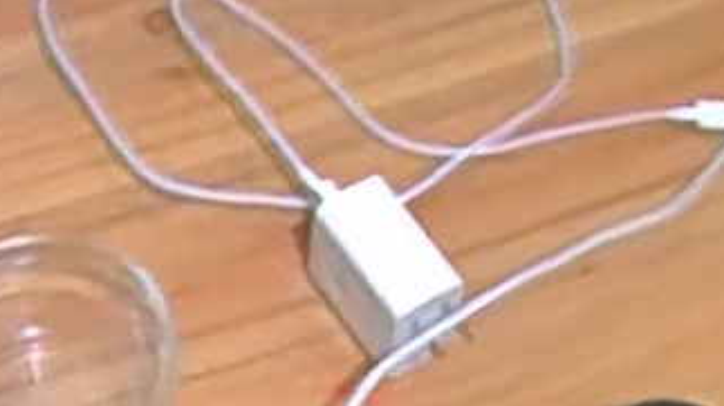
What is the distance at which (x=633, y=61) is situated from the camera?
69.8cm

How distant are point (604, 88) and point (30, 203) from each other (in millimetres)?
220

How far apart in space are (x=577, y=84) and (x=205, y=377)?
0.184 m

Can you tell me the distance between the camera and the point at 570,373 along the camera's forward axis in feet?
2.044

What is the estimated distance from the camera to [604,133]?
66.9 cm

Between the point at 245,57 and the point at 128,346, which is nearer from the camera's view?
the point at 128,346

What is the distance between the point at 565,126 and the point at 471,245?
0.059 meters

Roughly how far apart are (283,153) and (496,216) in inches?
3.31

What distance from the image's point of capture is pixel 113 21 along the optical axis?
69.0 centimetres

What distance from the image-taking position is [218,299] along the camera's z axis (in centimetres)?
63.6

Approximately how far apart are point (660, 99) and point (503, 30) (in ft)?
0.229

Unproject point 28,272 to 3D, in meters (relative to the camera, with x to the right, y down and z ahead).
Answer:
(-0.115, 0.024, 0.616)

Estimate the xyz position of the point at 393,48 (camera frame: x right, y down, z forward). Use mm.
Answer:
(12, -60, 704)

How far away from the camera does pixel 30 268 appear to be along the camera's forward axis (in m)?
0.616

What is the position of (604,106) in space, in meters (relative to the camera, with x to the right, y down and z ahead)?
(0.091, -0.036, 0.679)

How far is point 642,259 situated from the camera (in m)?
0.646

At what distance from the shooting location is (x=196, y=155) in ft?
2.191

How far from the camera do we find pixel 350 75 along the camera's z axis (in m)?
0.698

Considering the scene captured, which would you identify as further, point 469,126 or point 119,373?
point 469,126
